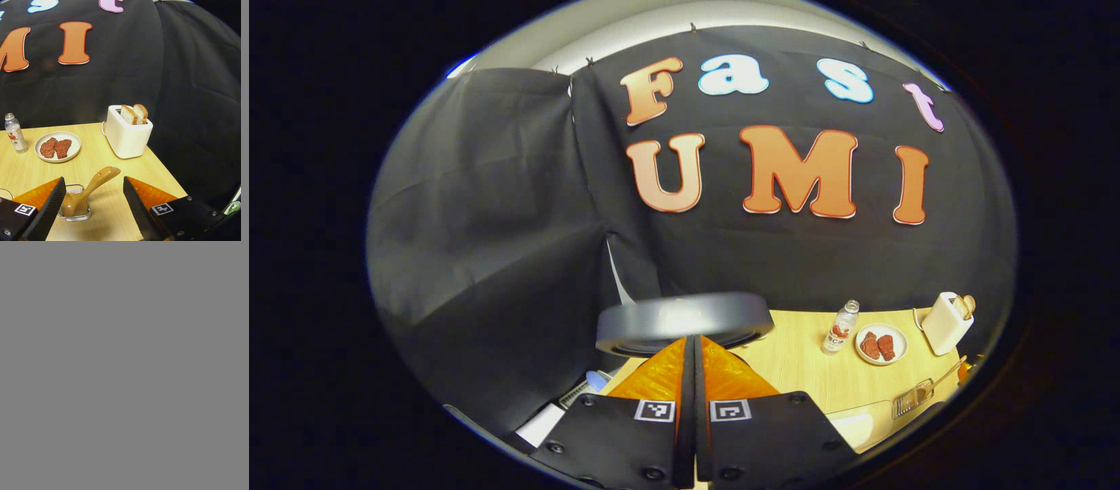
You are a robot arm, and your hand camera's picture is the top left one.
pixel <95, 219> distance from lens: 0.211 m
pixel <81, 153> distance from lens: 0.453 m
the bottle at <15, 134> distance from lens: 0.331 m
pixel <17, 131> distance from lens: 0.340 m
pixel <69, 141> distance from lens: 0.486 m
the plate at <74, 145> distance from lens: 0.476 m
